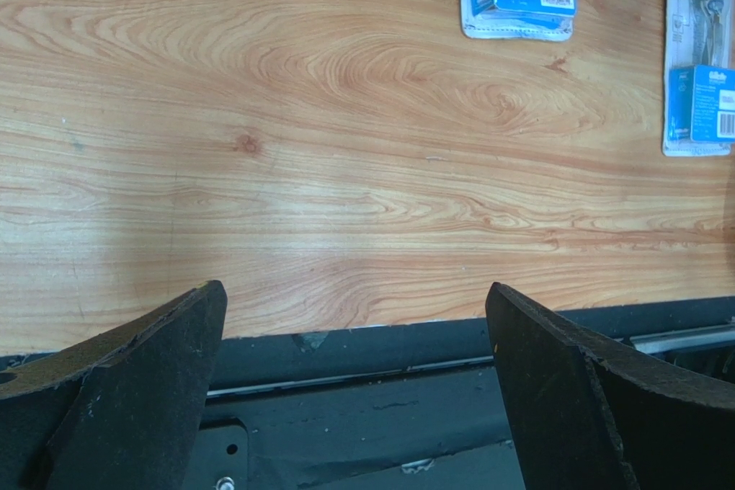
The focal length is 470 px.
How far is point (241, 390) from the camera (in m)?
0.298
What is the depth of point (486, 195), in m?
0.354
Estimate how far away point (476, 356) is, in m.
0.380
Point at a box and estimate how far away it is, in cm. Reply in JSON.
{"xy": [705, 87], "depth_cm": 43.0}
